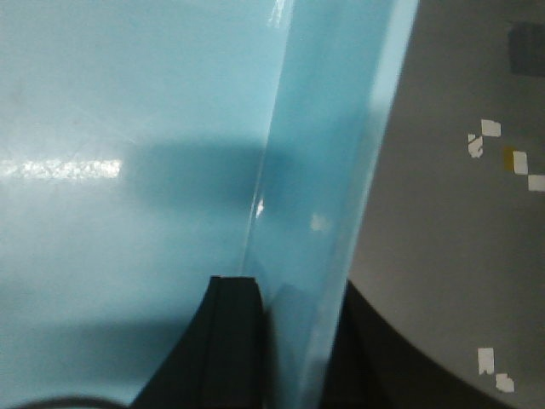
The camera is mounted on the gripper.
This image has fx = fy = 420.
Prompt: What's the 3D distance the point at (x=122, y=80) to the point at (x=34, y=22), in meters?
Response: 0.033 m

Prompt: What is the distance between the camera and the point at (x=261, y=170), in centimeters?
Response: 15.5 cm, roughly.

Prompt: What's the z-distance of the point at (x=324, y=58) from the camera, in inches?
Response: I'd estimate 4.3 in.

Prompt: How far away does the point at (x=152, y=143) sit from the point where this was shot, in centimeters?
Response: Looks like 14.4 cm.

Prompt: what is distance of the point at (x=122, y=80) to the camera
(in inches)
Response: That's 5.7 in.

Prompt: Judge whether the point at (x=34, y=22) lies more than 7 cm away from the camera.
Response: Yep

